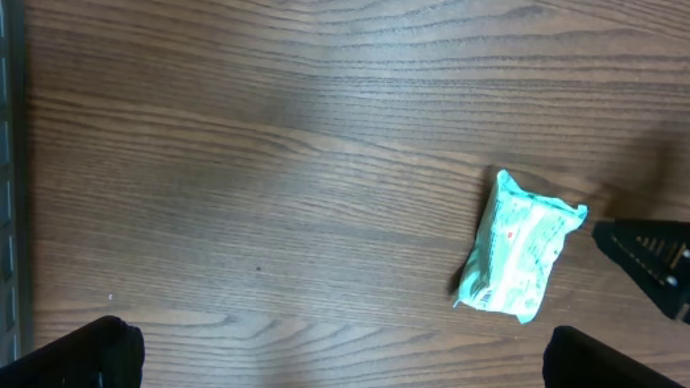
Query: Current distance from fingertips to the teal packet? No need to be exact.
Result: 0.29m
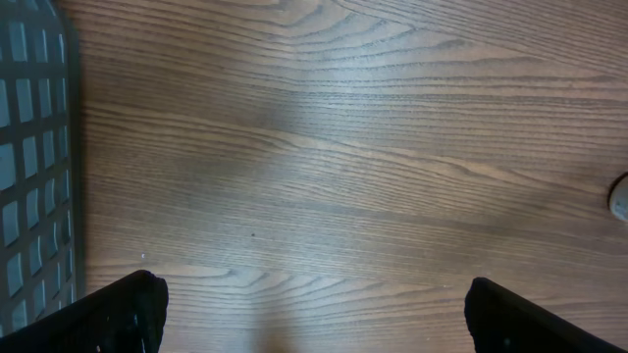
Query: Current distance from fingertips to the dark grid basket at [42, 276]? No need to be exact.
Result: 0.25m
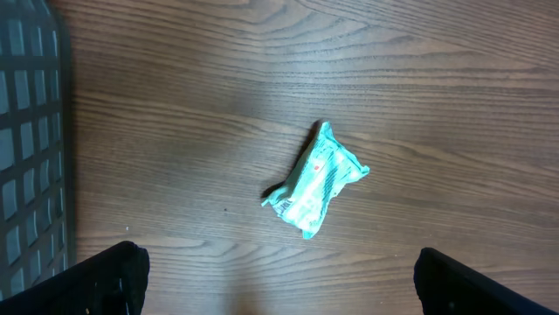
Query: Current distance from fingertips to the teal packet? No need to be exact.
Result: 0.22m
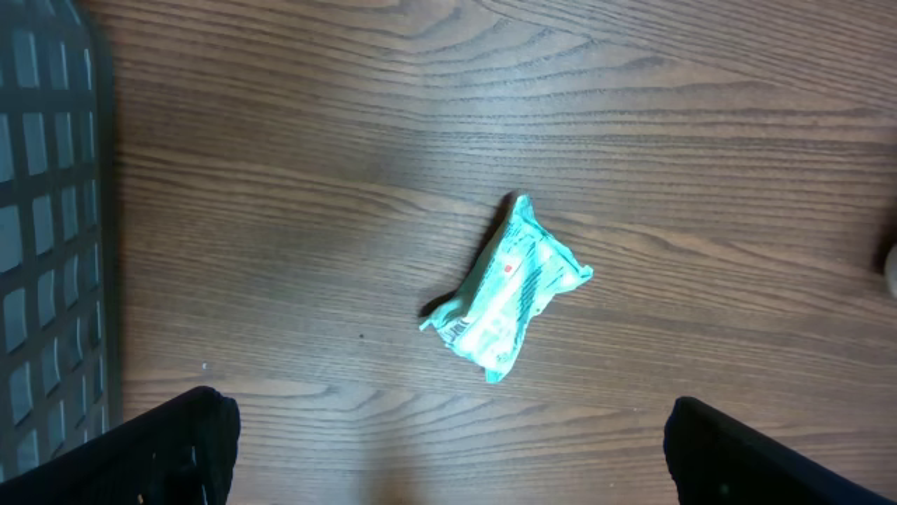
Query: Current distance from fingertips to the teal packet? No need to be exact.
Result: 0.22m
